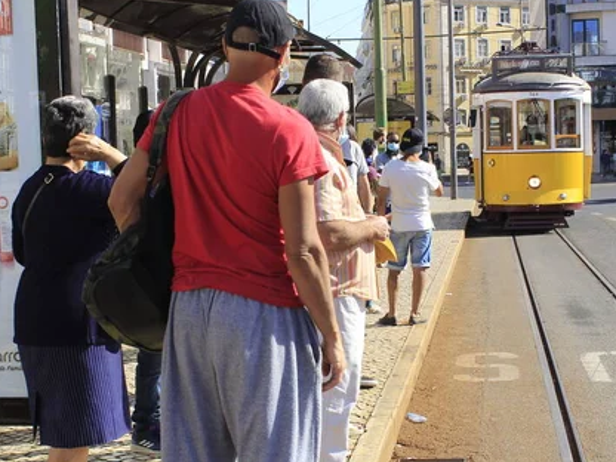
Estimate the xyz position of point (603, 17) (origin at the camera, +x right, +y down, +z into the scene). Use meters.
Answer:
(16.52, -11.96, 64.85)

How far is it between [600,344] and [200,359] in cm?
769

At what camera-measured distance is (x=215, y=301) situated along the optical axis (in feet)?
10.4

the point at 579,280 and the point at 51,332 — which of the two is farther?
the point at 579,280

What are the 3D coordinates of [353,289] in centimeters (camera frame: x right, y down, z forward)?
(20, 26, 503)

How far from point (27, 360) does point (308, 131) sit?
185cm

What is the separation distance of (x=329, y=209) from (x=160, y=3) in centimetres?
475

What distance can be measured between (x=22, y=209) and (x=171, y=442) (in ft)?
5.28

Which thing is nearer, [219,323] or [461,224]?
[219,323]

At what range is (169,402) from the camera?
3.30m

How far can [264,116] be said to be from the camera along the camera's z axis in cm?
321

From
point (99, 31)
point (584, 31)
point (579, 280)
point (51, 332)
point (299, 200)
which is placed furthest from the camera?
point (584, 31)

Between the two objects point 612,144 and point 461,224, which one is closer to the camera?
point 461,224

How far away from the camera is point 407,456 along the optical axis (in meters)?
6.75

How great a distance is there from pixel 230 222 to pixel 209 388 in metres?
0.48

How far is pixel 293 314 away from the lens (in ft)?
10.7

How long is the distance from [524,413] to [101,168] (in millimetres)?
3242

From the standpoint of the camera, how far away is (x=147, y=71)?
1387 centimetres

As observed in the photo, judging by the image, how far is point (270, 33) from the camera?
10.9 feet

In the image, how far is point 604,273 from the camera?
16027 mm

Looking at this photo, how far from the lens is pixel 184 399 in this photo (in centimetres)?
329

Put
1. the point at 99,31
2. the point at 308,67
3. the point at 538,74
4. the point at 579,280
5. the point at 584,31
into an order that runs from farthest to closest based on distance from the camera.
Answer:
1. the point at 584,31
2. the point at 538,74
3. the point at 579,280
4. the point at 99,31
5. the point at 308,67

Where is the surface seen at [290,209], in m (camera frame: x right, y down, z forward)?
(-0.05, -0.06, 3.15)
